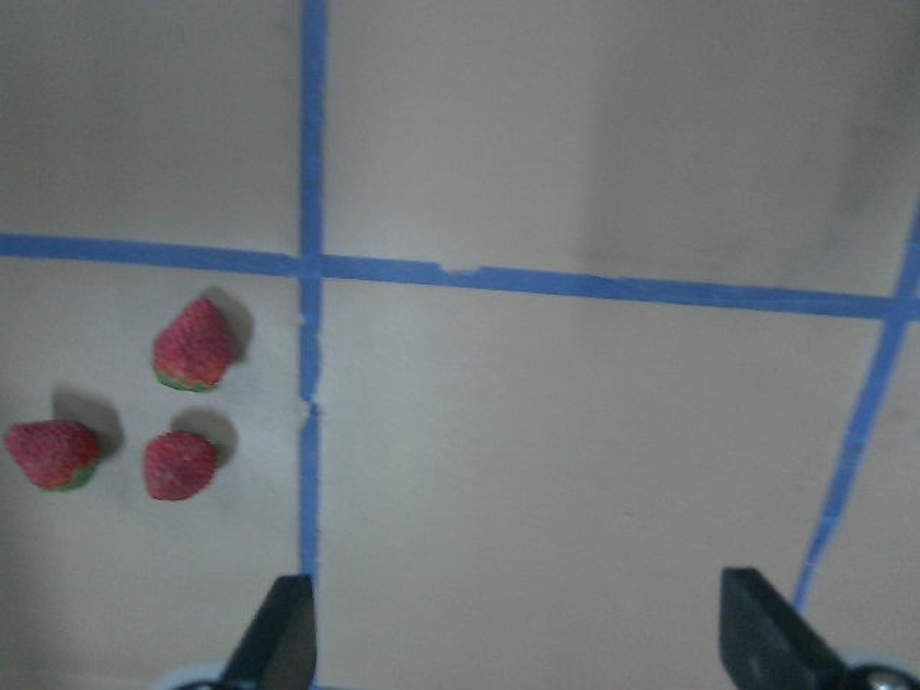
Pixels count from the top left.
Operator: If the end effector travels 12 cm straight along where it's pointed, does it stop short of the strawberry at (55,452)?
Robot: Yes
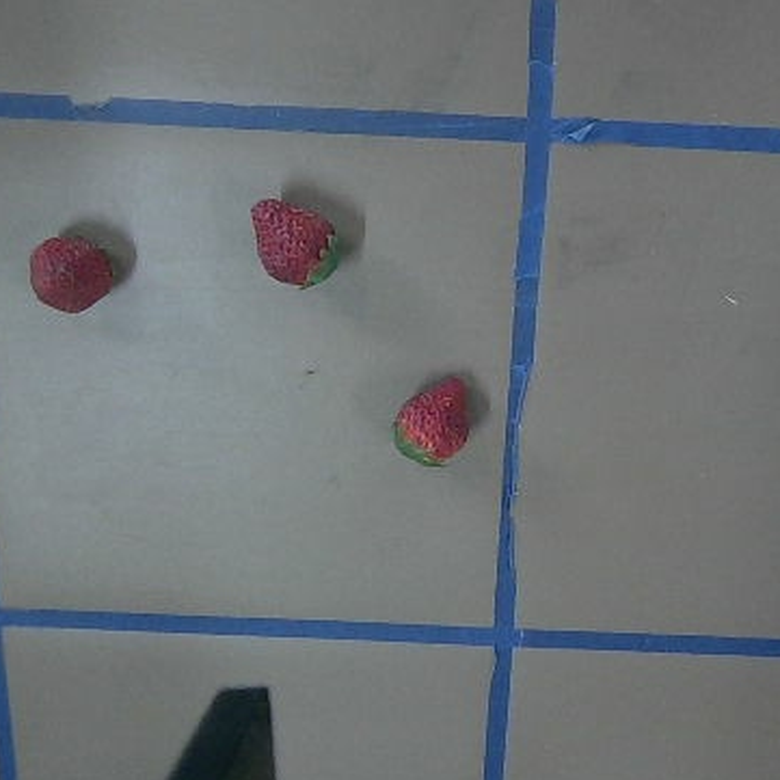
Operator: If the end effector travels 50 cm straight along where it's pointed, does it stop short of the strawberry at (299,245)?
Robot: No
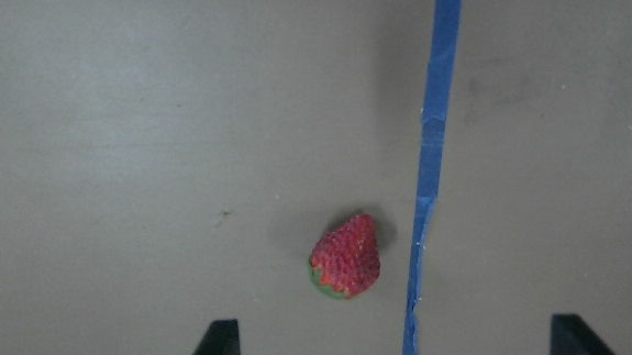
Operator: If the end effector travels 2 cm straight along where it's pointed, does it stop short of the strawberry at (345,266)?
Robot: Yes
